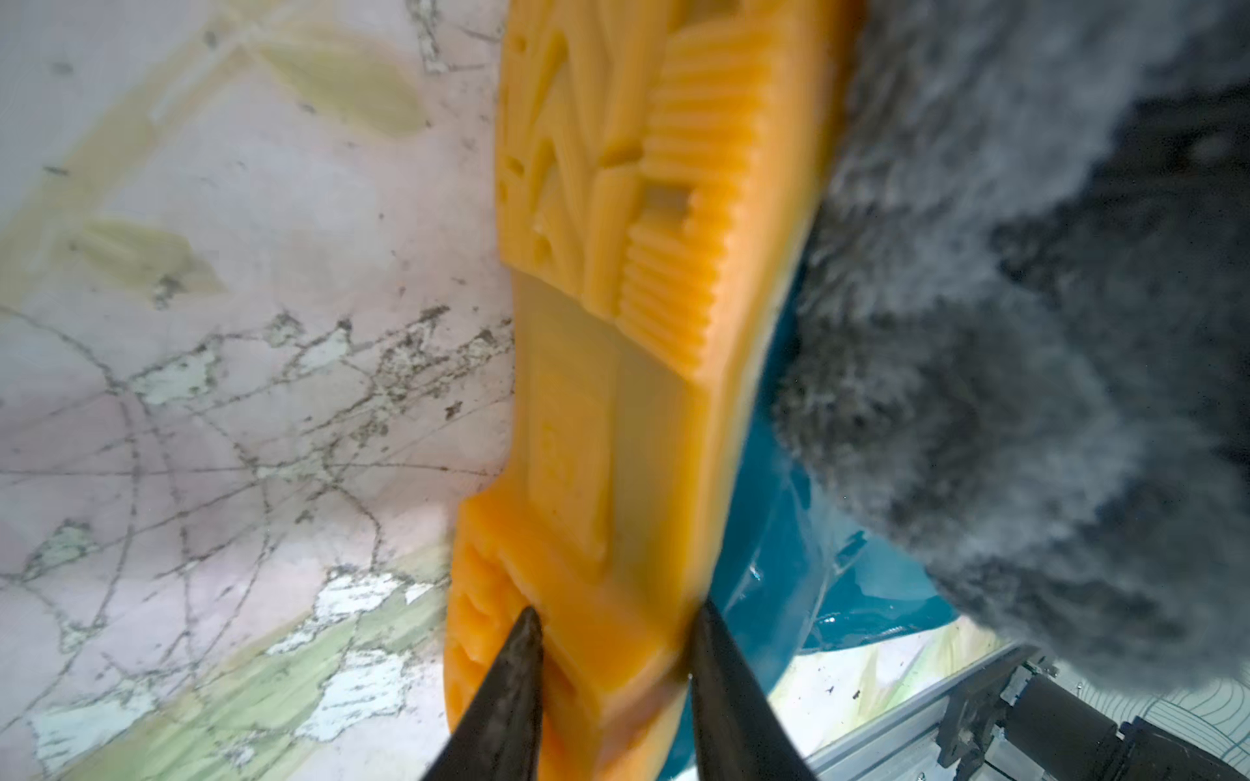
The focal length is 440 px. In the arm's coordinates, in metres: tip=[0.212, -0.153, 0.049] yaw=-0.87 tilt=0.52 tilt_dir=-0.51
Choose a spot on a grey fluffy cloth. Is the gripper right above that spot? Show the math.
Grey fluffy cloth: pixel (1061, 388)
Where the gripper would land: (617, 628)
Offset right in the image: about 0.033 m
Offset up in the image: about 0.060 m
Image right, in the arm's axes = (cos(yaw), sin(yaw)) = (cos(-0.87), sin(-0.87)) = (0.645, -0.764)
Image up, in the arm's axes = (-sin(yaw), cos(yaw)) = (0.764, 0.645)
Move = offset right * image right + offset up * image up = 0.033 * (0.645, -0.764) + 0.060 * (0.764, 0.645) = (0.067, 0.013) m
Target = tip + move = (0.212, -0.153) + (0.067, 0.013) = (0.279, -0.140) m
Distance to move = sqrt(0.067^2 + 0.013^2) = 0.068 m
Lined up (within 0.02 m)? 0.068 >= 0.02, so no
